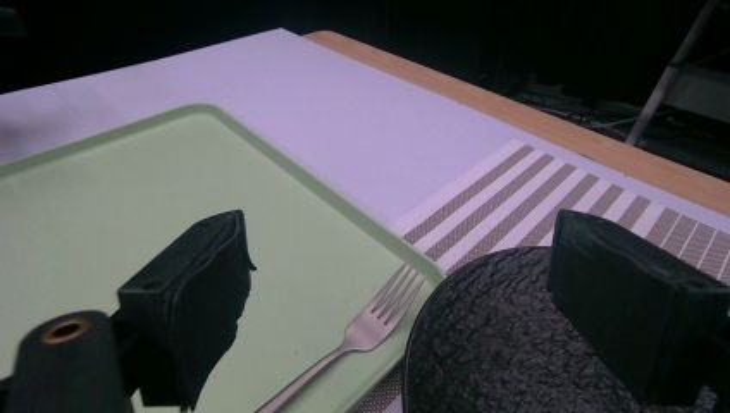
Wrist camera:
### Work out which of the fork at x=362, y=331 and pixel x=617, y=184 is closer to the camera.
the fork at x=362, y=331

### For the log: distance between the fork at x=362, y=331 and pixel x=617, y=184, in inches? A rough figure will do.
11 inches

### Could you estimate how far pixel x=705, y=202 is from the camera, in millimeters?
349 millimeters

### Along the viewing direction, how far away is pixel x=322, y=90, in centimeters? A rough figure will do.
50 centimeters

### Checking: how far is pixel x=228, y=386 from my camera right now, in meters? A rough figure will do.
0.21 meters

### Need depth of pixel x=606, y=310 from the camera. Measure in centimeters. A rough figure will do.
7 centimeters

